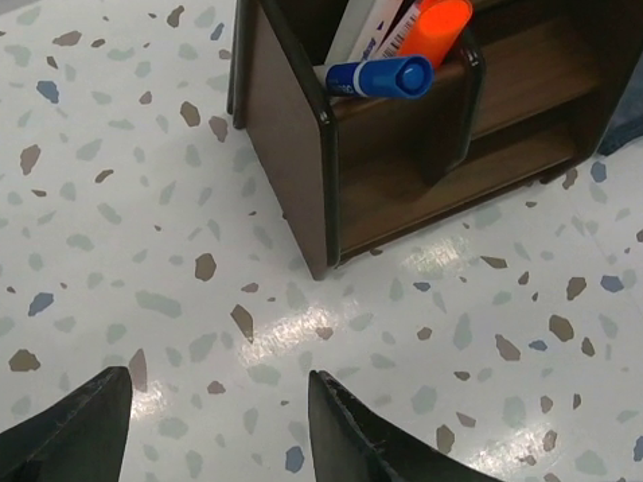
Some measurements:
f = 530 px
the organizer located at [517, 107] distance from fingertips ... 24.1 centimeters.
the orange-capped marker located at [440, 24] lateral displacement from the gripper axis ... Right 9.0 centimeters.
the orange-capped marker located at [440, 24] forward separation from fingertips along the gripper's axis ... 14.7 centimeters.
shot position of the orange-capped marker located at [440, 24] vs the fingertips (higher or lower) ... Higher.
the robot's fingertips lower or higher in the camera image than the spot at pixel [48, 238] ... Lower.
